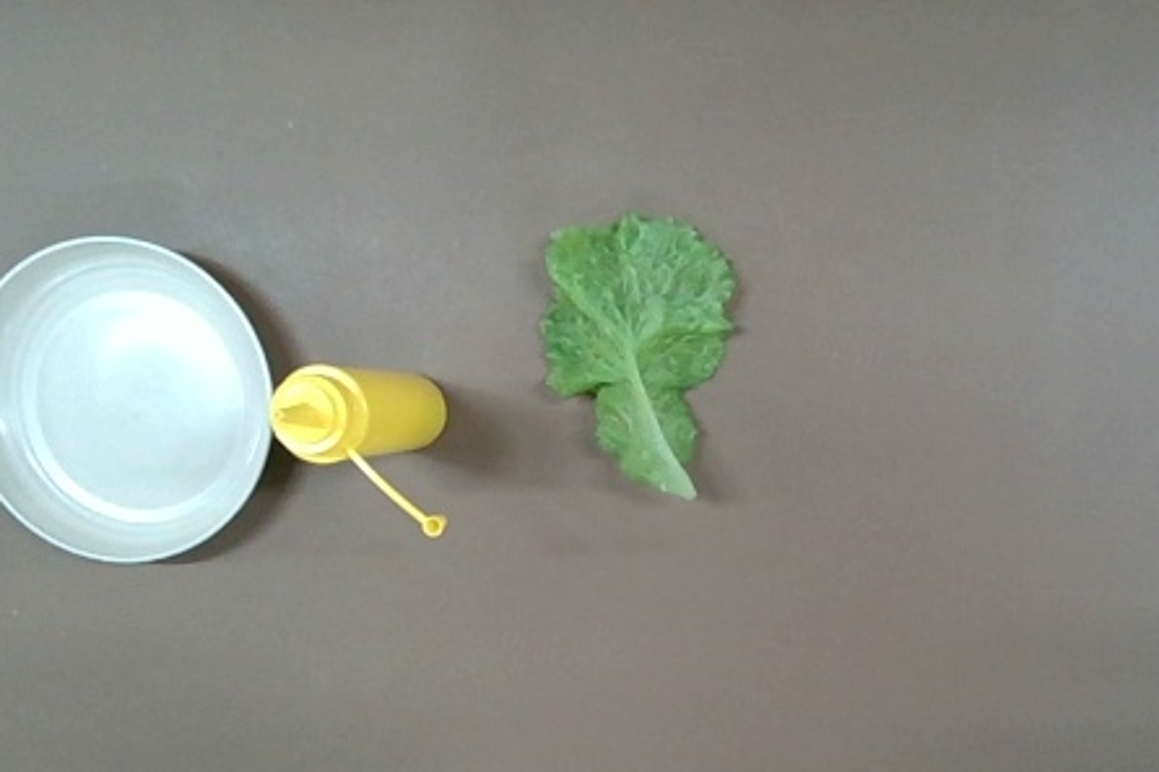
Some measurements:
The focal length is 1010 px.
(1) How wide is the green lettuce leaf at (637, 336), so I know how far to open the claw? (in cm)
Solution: Close to 11 cm.
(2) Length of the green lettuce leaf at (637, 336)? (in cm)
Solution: Roughly 16 cm at its longest.
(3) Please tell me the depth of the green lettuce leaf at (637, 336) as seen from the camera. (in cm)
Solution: I'd say 59 cm.
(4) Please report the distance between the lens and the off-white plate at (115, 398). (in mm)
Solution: Approximately 630 mm.
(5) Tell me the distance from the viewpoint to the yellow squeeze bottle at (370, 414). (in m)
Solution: It's roughly 0.49 m from the lens.
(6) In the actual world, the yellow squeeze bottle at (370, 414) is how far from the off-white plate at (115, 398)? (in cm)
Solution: Around 25 cm.
